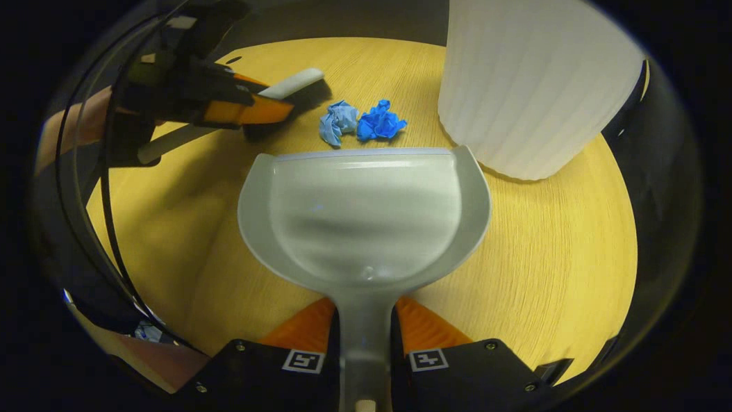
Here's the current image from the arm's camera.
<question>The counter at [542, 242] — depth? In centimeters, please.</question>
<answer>15.4</answer>
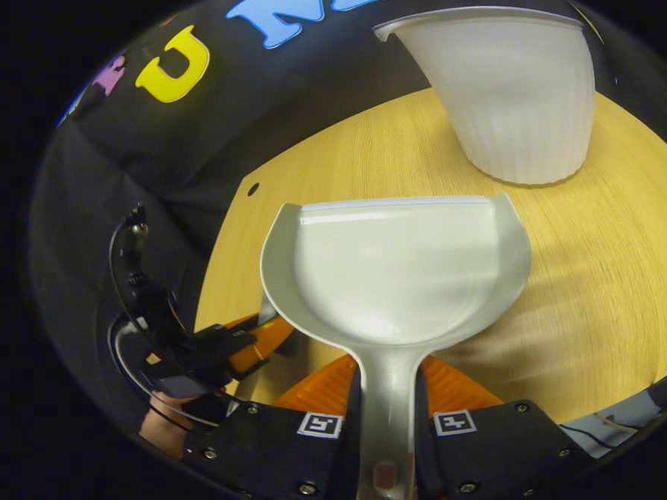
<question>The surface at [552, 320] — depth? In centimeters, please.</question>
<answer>13.5</answer>
